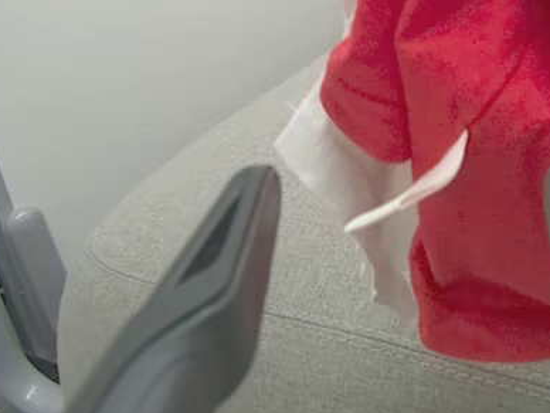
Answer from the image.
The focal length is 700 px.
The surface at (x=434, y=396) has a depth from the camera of 33.7 cm.
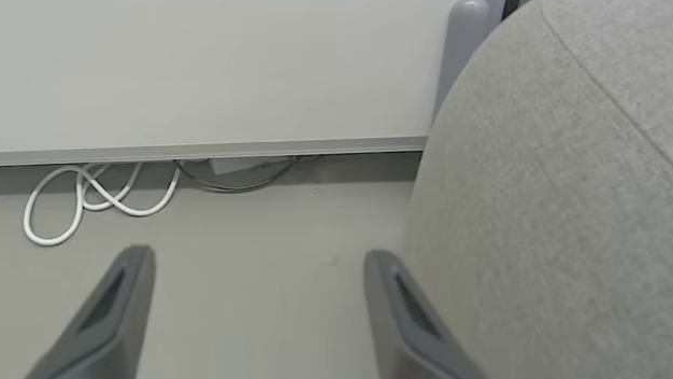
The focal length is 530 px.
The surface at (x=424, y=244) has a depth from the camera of 32.7 cm.
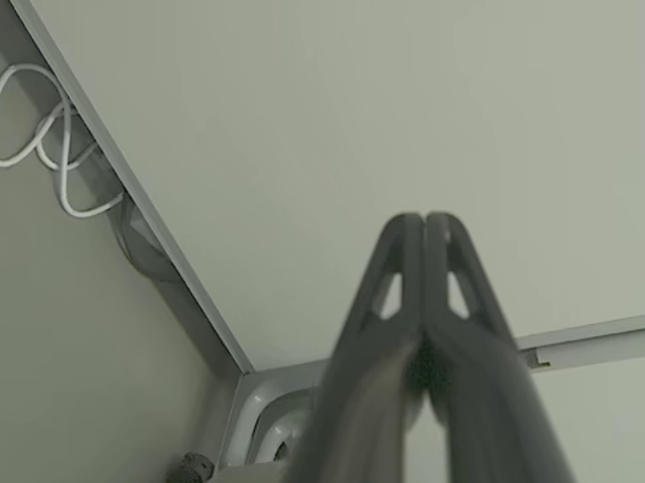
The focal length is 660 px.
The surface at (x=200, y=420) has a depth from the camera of 102.3 cm.
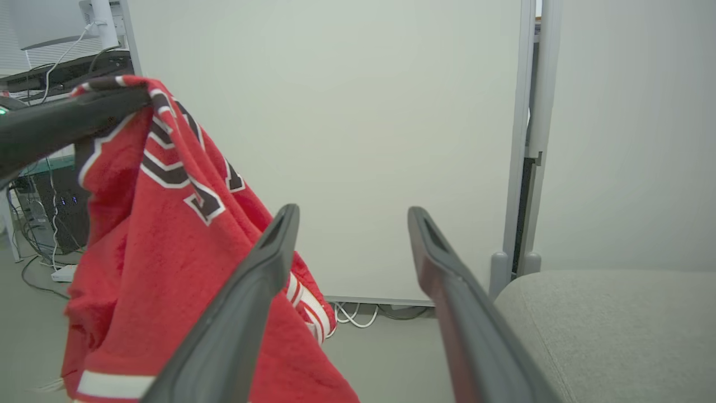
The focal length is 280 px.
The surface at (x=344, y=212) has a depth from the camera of 76.7 cm.
